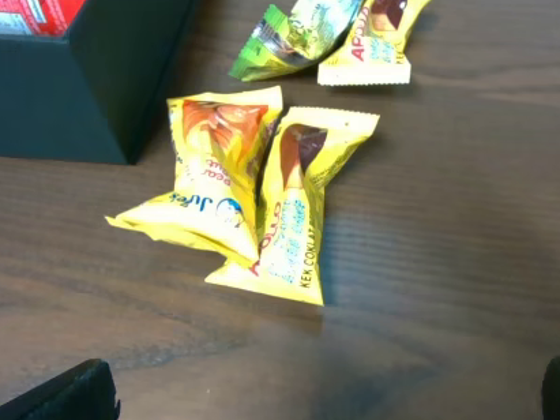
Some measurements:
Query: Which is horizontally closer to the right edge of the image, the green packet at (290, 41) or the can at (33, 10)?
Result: the green packet
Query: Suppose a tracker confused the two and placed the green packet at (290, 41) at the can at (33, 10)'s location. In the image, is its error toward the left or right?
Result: left
